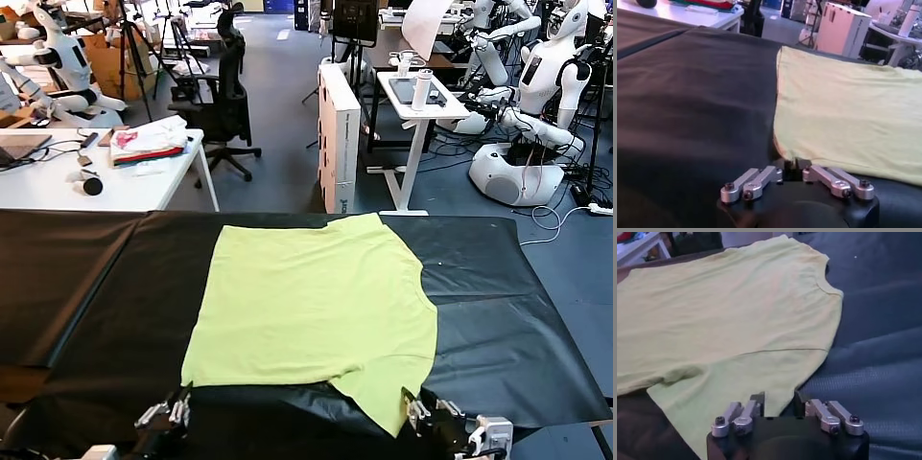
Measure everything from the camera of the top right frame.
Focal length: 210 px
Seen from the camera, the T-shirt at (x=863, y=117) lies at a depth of 14.2 inches.
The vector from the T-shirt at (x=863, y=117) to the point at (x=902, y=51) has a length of 56.6 inches.
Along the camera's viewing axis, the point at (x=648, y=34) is 21.2 inches out.
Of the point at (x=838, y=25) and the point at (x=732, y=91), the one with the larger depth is the point at (x=838, y=25).
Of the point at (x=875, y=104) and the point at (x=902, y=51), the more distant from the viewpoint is the point at (x=902, y=51).
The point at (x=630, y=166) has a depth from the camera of 8.1 inches.
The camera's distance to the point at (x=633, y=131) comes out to 9.6 inches.
